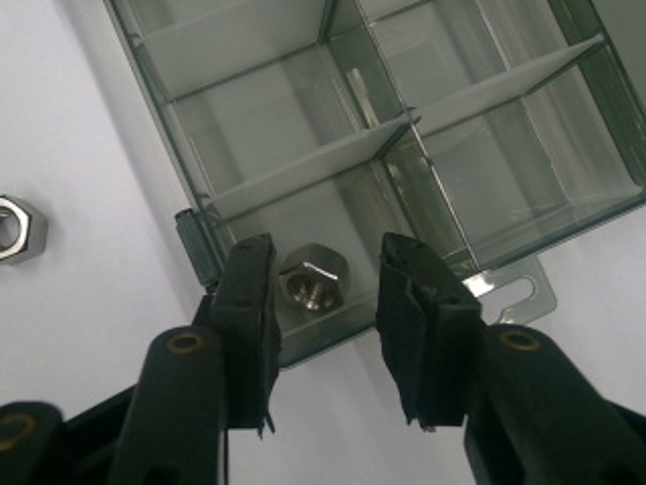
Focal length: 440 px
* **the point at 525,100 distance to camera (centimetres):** 17.3
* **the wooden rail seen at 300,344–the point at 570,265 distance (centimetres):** Can't see any wooden rail
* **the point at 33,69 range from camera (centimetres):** 15.0
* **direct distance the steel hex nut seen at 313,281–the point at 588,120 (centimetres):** 12.3
